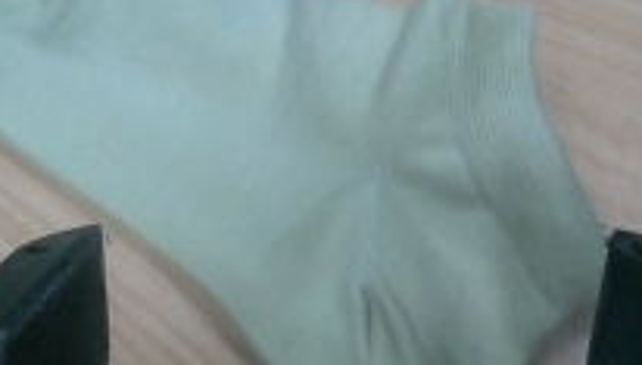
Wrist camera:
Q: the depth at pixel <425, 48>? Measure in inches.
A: 6.0 in from the camera.
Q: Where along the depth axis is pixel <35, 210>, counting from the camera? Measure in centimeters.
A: Maybe 16.7 cm.
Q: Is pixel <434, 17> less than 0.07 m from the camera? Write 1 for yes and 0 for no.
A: 0
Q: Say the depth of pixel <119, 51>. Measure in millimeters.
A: I'd estimate 183 mm.
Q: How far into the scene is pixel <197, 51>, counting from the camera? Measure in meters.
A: 0.183 m, roughly.
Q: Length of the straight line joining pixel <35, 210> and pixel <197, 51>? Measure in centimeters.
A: Best guess: 5.9 cm.
